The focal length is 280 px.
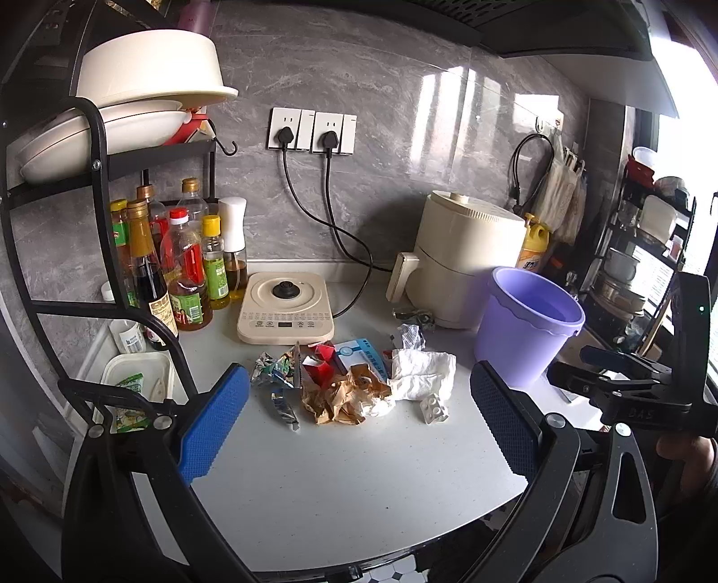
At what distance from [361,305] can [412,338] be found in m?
0.19

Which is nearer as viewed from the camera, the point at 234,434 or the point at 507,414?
the point at 507,414

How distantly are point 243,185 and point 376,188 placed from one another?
29.1cm

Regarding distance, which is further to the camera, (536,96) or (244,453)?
(536,96)

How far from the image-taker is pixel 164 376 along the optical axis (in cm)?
32.1

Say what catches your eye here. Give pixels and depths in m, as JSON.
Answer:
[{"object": "countertop", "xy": [359, 484], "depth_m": 0.265}]

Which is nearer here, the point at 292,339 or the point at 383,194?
the point at 292,339

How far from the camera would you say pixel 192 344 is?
0.41 meters

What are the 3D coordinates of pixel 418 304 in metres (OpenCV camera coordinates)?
(0.129, 0.037, 0.588)

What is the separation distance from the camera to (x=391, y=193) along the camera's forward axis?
2.008 feet

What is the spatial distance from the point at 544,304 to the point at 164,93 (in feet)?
2.18

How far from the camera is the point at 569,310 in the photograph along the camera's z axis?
16.19 inches

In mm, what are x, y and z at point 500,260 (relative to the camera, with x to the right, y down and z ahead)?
(276, -53, 486)

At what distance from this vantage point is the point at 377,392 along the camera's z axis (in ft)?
1.11

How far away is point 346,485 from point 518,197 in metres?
0.81

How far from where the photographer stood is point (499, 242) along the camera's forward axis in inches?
18.37

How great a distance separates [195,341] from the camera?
0.42 metres

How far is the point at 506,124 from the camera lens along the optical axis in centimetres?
57.9
